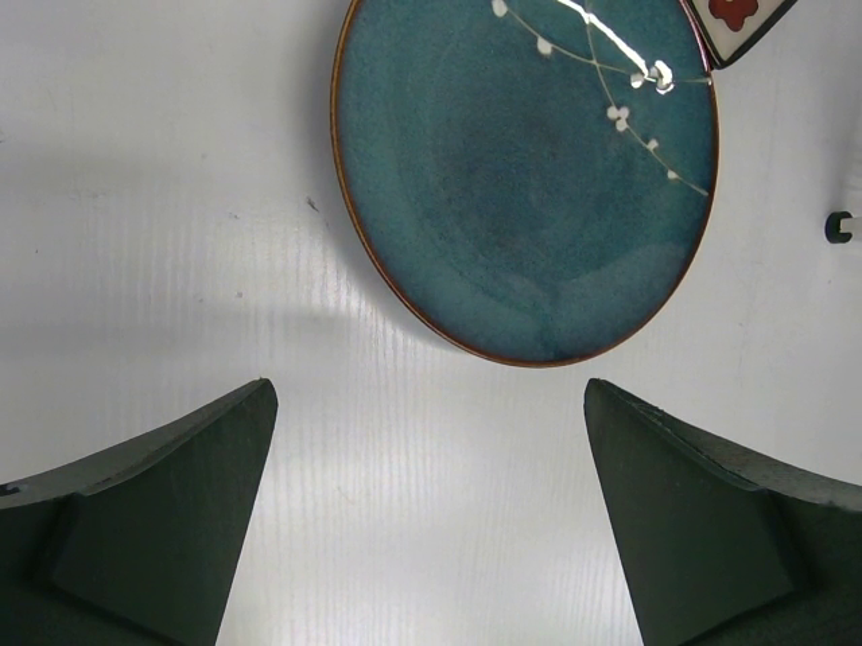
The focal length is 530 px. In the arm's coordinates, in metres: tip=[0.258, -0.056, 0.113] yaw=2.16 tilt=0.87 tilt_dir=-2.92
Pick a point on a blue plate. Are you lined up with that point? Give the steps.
Blue plate: pixel (525, 141)
Going straight down, the gripper lands at: (343, 350)
Gap right in the image ≈ 0.092 m
Gap up in the image ≈ 0.101 m
Image right, in the arm's axes = (cos(yaw), sin(yaw)) = (cos(2.16), sin(2.16)) = (-0.556, 0.831)
Image up, in the arm's axes = (-sin(yaw), cos(yaw)) = (-0.831, -0.556)
Move = gap right * image right + gap up * image up = 0.092 * (-0.556, 0.831) + 0.101 * (-0.831, -0.556) = (-0.135, 0.020) m
New position = tip + move = (0.258, -0.056) + (-0.135, 0.020) = (0.123, -0.036) m
Distance to move = sqrt((-0.135)^2 + 0.020^2) = 0.136 m
Lined up (within 0.02 m)? 0.136 >= 0.02, so no
